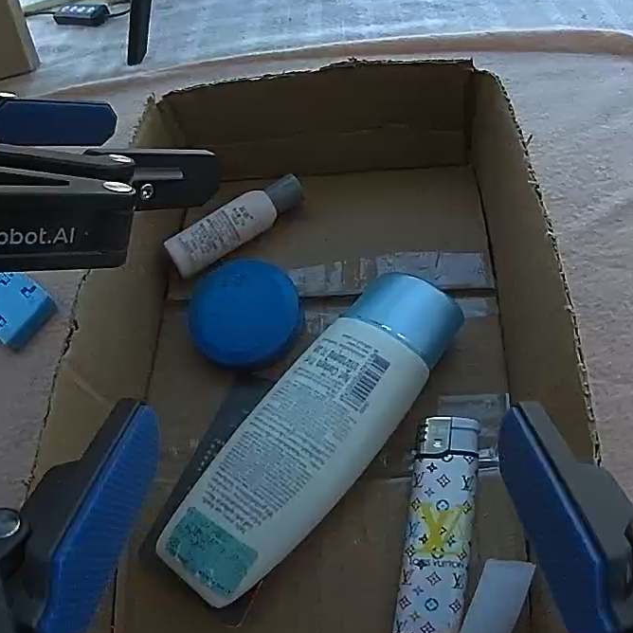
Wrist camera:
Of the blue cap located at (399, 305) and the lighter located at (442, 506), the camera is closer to the lighter.
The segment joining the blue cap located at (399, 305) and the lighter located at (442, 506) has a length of 7.7 cm.
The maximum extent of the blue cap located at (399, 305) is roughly 3.9 cm.
